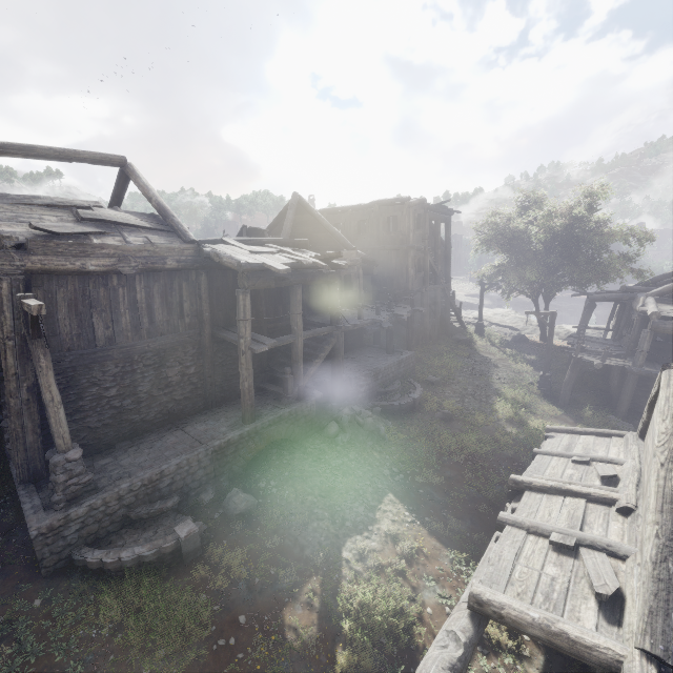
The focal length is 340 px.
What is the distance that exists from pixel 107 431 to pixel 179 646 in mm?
6144

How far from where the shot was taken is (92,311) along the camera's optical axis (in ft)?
30.3

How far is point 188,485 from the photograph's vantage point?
941 centimetres

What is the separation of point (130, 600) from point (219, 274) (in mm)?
9274

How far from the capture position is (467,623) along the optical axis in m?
5.64

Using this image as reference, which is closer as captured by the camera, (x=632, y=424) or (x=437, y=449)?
(x=437, y=449)

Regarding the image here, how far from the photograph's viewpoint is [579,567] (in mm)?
6152

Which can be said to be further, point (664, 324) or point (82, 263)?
point (664, 324)

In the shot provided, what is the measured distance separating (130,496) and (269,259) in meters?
7.63

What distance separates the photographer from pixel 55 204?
9.68 meters

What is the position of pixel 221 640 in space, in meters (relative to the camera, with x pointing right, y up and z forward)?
(-2.26, -5.97, 6.60)

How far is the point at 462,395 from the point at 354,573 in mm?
11671

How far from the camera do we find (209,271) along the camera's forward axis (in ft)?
38.8

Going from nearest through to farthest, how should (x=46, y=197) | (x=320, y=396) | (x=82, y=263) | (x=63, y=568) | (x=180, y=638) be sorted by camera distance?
(x=180, y=638), (x=63, y=568), (x=82, y=263), (x=46, y=197), (x=320, y=396)

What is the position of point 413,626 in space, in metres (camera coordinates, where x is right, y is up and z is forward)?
(1.64, -6.14, 7.13)

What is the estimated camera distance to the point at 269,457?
1154cm

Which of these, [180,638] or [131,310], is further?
[131,310]

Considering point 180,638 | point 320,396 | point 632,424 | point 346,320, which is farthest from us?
point 632,424

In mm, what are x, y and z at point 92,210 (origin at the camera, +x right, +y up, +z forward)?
(-7266, 3734, 10000)

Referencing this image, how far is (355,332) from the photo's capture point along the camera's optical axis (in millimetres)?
19531

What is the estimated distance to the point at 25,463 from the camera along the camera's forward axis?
8.37 metres

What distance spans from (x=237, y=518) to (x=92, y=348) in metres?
6.20

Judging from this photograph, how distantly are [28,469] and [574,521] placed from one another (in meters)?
12.9
